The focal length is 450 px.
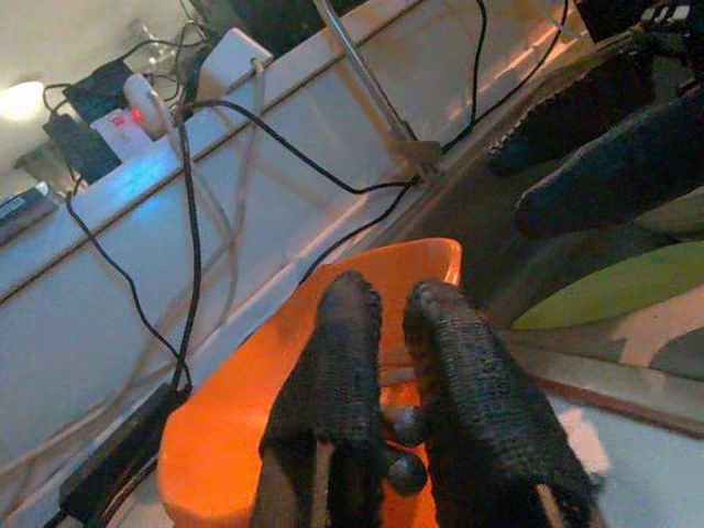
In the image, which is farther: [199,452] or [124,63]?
[124,63]

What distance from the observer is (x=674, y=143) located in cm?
13.1

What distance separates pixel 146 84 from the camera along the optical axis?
48.3 centimetres

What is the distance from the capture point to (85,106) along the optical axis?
1.657 feet

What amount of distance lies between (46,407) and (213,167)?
301mm

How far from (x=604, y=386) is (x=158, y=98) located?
0.490 meters

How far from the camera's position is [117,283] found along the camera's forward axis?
18.24 inches

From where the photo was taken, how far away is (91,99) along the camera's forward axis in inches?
19.85

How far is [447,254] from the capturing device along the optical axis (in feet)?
0.733

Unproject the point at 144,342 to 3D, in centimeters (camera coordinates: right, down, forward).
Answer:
(-22.7, 8.1, 47.7)

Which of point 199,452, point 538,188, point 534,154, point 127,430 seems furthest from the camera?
point 127,430

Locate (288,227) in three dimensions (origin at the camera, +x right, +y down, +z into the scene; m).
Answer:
(-0.084, -0.050, 0.557)

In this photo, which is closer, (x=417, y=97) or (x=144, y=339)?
(x=144, y=339)

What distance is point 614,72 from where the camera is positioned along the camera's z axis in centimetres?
18.8

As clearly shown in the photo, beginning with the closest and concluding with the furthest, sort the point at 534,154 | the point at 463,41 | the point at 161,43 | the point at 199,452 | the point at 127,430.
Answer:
the point at 534,154
the point at 199,452
the point at 127,430
the point at 161,43
the point at 463,41

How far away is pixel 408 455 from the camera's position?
7.6 cm

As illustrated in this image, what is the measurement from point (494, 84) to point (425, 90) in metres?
0.124

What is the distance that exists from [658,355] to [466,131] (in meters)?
0.527

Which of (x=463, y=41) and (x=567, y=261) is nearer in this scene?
(x=567, y=261)

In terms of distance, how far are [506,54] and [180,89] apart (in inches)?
19.60

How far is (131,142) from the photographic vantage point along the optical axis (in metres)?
0.512

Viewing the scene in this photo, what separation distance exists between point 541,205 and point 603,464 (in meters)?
0.099

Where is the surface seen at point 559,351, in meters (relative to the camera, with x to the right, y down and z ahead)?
(0.101, 0.042, 0.220)
